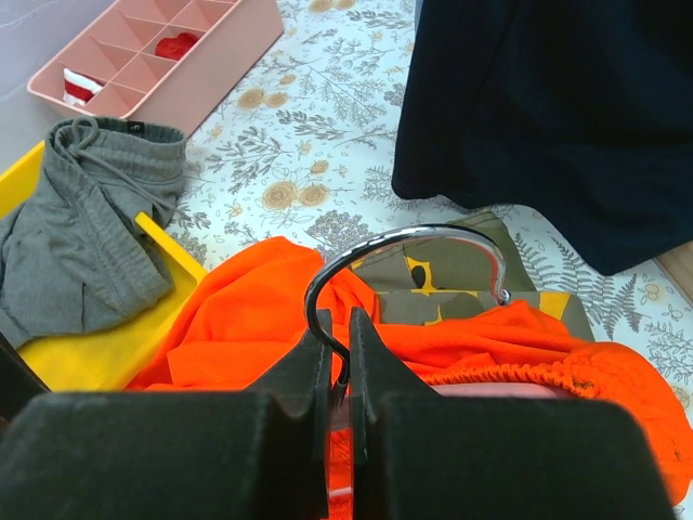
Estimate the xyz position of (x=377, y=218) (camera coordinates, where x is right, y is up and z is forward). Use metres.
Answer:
(0.031, 0.046, 0.427)

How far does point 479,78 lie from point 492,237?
129 mm

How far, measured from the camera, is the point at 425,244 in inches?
13.71

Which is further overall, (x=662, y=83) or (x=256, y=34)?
(x=256, y=34)

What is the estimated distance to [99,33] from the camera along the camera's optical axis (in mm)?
614

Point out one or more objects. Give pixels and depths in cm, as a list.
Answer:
- shorts (244, 309): 33.3 cm

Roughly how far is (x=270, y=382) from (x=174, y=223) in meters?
0.456

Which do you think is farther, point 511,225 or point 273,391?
point 511,225

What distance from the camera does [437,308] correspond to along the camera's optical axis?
328 millimetres

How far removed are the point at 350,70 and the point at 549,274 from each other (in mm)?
362

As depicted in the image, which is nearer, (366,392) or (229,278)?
(366,392)

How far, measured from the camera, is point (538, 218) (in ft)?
1.256

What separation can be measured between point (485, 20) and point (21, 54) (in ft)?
2.095

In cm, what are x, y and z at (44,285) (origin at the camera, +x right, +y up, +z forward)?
(-32.2, -2.2, 44.8)

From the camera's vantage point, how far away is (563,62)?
25.0cm

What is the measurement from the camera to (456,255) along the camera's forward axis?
0.339 metres

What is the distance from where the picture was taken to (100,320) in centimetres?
43.0

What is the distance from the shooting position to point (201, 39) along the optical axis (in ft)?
1.677
